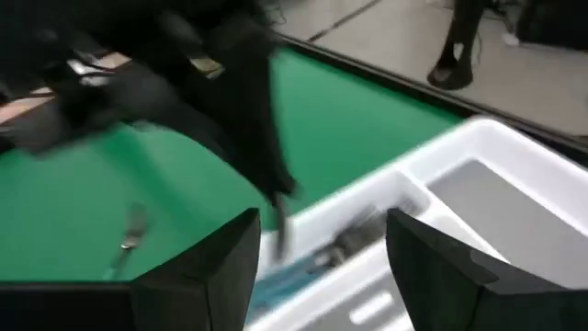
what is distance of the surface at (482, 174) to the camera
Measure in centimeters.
33.5cm.
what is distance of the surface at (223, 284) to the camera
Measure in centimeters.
6.6cm.
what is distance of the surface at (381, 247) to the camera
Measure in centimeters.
25.8cm.
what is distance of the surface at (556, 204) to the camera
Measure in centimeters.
29.3cm.
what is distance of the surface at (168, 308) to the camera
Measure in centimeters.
4.4cm.
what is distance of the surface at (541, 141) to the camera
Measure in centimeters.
34.8cm.
